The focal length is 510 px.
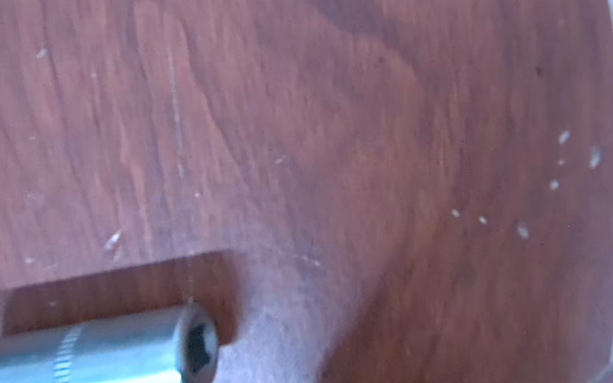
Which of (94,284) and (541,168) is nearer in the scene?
(541,168)

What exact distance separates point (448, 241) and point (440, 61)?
28mm

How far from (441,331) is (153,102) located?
63 millimetres

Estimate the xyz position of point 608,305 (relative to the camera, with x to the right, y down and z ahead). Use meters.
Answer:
(0.051, 0.018, 0.081)

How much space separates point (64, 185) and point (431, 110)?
0.225ft

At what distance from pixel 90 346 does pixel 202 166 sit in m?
0.034

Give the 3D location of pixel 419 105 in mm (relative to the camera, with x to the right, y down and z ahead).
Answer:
(19, -13, 81)

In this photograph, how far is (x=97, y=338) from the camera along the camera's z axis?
0.096 metres

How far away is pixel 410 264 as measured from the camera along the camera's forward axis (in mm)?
88

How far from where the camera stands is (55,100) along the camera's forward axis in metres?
0.098

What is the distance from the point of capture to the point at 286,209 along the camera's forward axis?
0.092 metres

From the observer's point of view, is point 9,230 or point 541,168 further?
point 9,230

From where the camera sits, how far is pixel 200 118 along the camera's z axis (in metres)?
0.092

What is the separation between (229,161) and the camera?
9.2 centimetres

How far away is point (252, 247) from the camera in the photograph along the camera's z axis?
0.312 ft

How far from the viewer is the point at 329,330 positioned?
9.5 cm

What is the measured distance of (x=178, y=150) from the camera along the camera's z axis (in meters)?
0.094

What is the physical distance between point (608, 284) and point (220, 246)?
0.068m

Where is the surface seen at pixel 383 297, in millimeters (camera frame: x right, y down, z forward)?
(14, 17, 91)

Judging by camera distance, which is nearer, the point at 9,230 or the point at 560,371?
the point at 560,371
